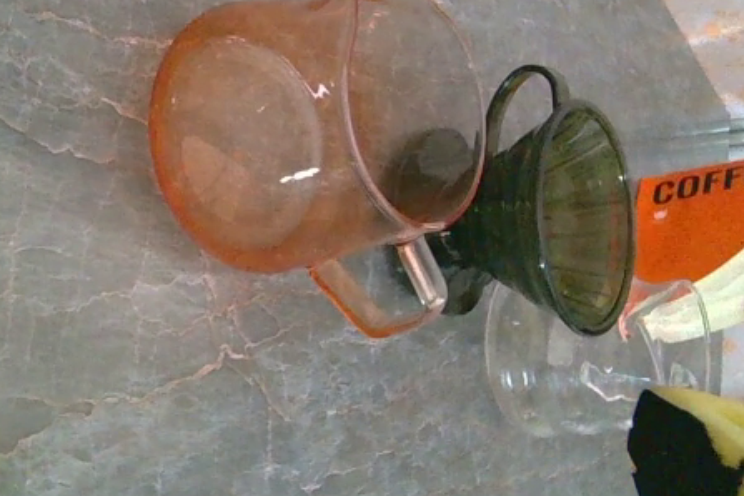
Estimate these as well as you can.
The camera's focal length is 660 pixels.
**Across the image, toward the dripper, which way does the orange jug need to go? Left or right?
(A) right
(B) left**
(A) right

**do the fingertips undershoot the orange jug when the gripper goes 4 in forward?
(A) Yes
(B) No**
(A) Yes

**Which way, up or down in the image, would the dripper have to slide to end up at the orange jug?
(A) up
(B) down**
(A) up

